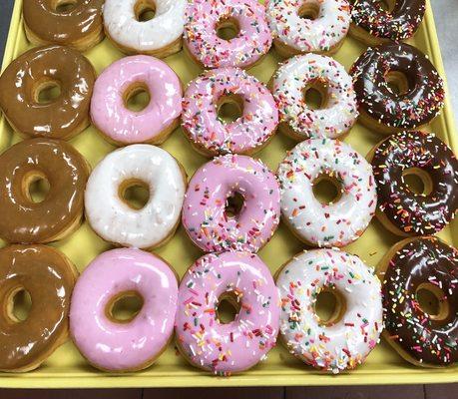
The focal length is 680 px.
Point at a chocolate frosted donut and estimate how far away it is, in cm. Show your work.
Position in the image: (407, 83)
Opposite edges: (358, 58), (433, 117)
Span in the image = √((433 − 358)² + (117 − 58)²) = 95 px
Real span ≈ 8.2 cm
Distance from the camera = focal length × real span / span in the image = 680 × 8.2 / 95 = 58.7 cm
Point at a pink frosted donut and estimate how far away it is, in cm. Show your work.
Position in the image: (133, 332)
Opposite edges: (107, 370), (141, 250)
Span in the image = √((141 − 107)² + (370 − 250)²) = 125 px
Real span ≈ 9.1 cm
Distance from the camera = focal length × real span / span in the image = 680 × 9.1 / 125 = 49.5 cm
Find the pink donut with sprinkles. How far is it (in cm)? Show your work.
Position in the image: (207, 317)
Opposite edges: (218, 373), (236, 252)
Span in the image = √((236 − 218)² + (373 − 252)²) = 122 px
Real span ≈ 9.0 cm
Distance from the camera = focal length × real span / span in the image = 680 × 9.0 / 122 = 50.2 cm
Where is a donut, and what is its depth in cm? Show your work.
Position in the image: (345, 316)
Opposite edges: (316, 249), (343, 370)
Span in the image = √((343 − 316)² + (370 − 249)²) = 124 px
Real span ≈ 9.3 cm
Distance from the camera = focal length × real span / span in the image = 680 × 9.3 / 124 = 51.0 cm
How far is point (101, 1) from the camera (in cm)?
59.7
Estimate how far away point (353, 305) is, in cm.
51.0
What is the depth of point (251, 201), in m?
0.530
